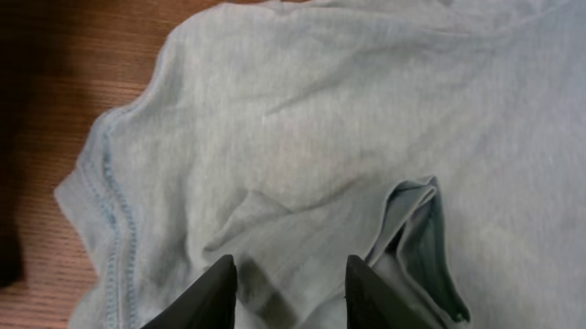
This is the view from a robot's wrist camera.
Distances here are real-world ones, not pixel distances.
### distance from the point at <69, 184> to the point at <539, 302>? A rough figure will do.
22 centimetres

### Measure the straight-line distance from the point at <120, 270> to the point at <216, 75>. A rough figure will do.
9 centimetres

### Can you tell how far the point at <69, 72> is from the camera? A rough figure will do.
13 centimetres

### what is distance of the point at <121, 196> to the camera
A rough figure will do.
12 centimetres

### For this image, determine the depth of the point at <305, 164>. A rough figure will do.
14 centimetres

